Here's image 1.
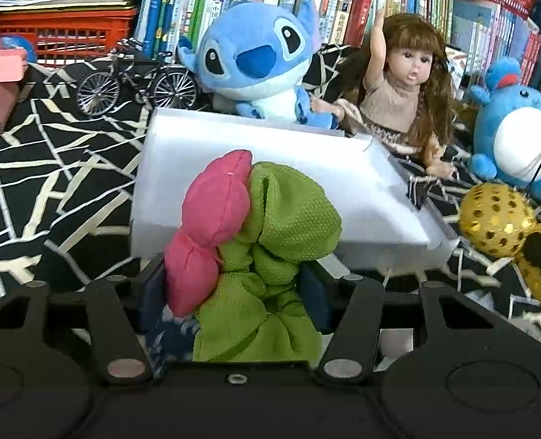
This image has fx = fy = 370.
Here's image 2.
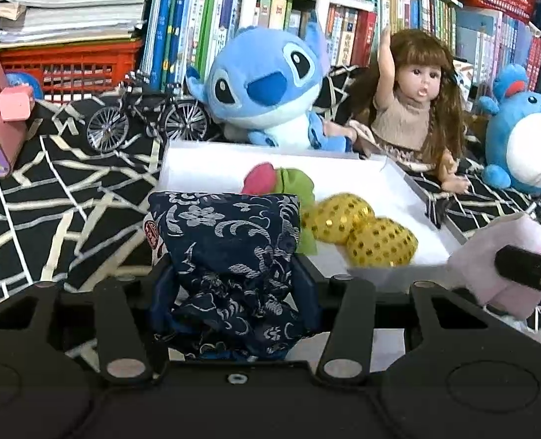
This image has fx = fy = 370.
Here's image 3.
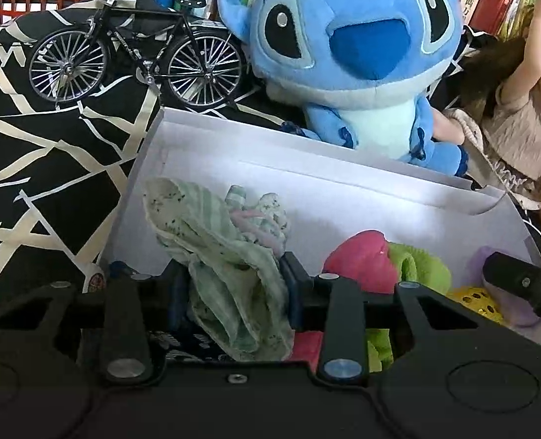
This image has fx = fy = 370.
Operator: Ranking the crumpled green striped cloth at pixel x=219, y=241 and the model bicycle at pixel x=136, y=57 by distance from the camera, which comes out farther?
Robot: The model bicycle lies farther out.
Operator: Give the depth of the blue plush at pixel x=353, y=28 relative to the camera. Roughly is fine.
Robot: About 180 mm.
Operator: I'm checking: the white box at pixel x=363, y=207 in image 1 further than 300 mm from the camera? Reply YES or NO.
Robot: YES.
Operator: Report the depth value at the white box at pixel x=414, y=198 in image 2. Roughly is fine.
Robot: Maybe 438 mm.
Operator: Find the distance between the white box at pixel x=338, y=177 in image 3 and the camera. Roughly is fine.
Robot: It's roughly 255 mm from the lens.
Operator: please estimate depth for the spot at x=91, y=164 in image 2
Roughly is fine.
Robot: Close to 413 mm.
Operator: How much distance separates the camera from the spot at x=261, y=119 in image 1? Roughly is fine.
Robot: The spot at x=261, y=119 in image 1 sits about 460 mm away.
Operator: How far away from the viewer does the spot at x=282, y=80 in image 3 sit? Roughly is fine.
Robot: Its depth is about 233 mm.
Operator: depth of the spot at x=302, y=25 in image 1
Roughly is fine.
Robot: Estimated at 430 mm.
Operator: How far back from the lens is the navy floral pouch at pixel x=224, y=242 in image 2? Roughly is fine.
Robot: The camera is 139 mm from the navy floral pouch at pixel x=224, y=242 in image 2.
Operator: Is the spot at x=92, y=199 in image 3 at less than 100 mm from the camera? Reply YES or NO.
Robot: NO.
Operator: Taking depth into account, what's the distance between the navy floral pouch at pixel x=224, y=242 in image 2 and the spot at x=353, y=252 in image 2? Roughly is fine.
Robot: I get 211 mm.
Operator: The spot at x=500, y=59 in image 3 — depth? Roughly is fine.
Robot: Estimated at 291 mm.
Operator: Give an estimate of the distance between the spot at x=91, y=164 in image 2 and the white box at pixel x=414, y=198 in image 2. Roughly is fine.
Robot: Best guess: 401 mm.
